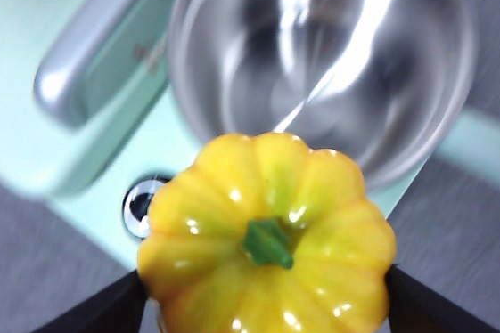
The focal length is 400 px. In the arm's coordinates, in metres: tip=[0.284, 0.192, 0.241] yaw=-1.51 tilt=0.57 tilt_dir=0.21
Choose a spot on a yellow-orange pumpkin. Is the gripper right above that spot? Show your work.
Yellow-orange pumpkin: pixel (266, 257)
Spot straight below the gripper: (266, 281)
Error right in the image ≈ 0.001 m
Error up in the image ≈ 0.006 m
Image right, in the arm's axes = (cos(yaw), sin(yaw)) = (cos(-1.51), sin(-1.51)) = (0.061, -0.998)
Image up, in the arm's axes = (-sin(yaw), cos(yaw)) = (0.998, 0.061)
Move = error right · image right + error up · image up = 0.001 · (0.061, -0.998) + 0.006 · (0.998, 0.061) = (0.006, -0.001) m
Goal = tip + move = (0.284, 0.192) + (0.006, -0.001) = (0.290, 0.191) m
Length of the move = √(0.006² + (-0.001)²) = 0.006 m
Lined up (within 0.02 m)? 0.006 < 0.02, so yes
